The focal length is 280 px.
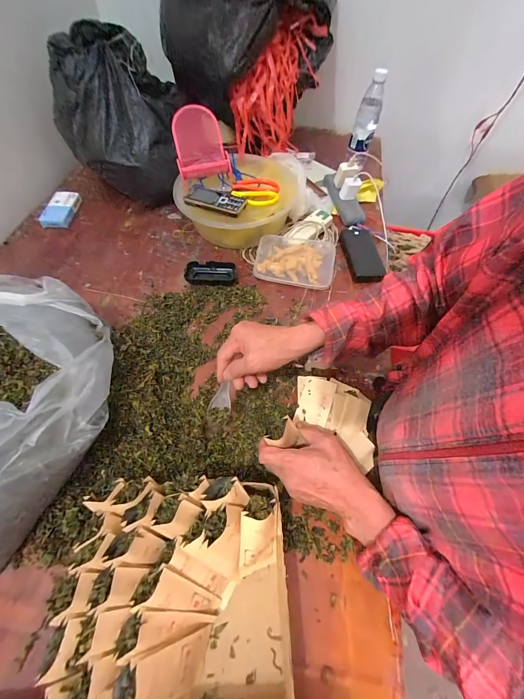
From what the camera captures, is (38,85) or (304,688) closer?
(304,688)

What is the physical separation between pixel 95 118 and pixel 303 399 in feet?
2.507

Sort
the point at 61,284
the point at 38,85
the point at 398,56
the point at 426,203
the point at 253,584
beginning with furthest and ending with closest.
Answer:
the point at 426,203
the point at 38,85
the point at 398,56
the point at 61,284
the point at 253,584

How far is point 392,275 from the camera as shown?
382 mm

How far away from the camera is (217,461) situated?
1.414ft

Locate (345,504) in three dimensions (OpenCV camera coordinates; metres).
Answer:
(0.097, 0.182, 0.328)

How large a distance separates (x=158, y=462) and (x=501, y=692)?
0.398 meters

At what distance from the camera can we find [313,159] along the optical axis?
813mm

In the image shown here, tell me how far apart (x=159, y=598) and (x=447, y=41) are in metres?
1.145

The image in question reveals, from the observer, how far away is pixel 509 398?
0.696 feet

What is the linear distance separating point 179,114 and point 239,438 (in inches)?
27.10

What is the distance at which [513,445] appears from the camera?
0.669ft

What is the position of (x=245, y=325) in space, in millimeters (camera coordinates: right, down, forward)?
(-22, -33, 382)

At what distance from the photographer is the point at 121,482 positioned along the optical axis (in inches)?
12.93

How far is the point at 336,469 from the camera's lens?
339 mm

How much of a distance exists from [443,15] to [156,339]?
0.873 m

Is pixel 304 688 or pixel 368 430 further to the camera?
pixel 368 430

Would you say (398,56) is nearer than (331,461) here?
No

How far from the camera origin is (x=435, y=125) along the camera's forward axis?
880 millimetres

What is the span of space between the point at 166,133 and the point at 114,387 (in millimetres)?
647

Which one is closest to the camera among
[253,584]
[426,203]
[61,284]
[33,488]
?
[33,488]

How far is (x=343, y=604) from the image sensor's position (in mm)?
365

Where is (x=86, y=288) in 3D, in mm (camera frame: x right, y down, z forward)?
(-378, -131, 606)
